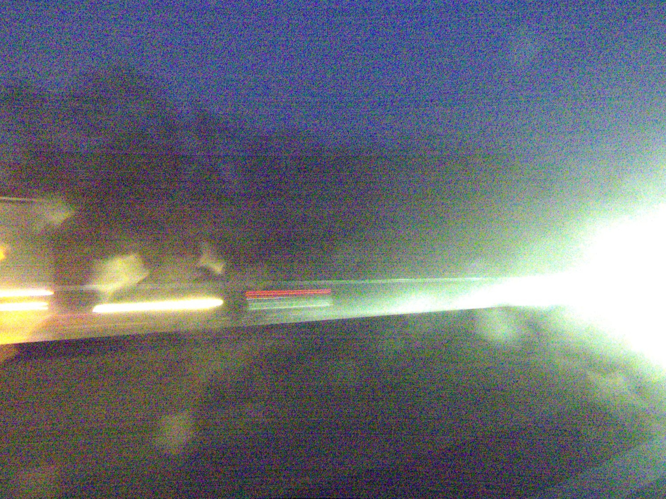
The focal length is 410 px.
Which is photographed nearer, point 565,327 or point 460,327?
point 460,327

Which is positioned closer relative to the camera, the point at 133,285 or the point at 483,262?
the point at 133,285

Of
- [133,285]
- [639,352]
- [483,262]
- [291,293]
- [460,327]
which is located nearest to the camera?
[460,327]

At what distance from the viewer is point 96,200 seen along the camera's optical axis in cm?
3410

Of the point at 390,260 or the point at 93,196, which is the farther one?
the point at 390,260

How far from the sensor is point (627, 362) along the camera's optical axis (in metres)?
5.16

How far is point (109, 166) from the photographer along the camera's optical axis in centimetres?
3254

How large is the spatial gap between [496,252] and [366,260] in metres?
24.7

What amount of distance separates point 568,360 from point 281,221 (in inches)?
1540

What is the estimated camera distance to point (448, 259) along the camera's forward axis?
167 feet

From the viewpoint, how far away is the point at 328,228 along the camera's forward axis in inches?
1763

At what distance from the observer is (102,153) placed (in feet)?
105

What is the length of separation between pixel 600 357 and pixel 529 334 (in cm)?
131

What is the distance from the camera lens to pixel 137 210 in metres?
35.9

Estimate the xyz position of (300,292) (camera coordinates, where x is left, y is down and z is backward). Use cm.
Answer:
(100, 126, -1246)

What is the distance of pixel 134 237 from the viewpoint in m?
32.5

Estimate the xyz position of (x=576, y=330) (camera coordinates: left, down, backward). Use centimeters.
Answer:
(-280, 90, -485)

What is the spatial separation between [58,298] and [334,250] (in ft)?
102

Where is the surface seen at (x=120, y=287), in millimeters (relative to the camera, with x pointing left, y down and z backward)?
(14632, 2521, -27549)

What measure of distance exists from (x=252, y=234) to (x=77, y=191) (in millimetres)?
14791

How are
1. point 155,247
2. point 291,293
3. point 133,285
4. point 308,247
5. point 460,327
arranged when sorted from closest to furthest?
point 460,327
point 291,293
point 133,285
point 155,247
point 308,247

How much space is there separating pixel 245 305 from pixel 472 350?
8507 mm

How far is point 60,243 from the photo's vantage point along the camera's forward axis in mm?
12311
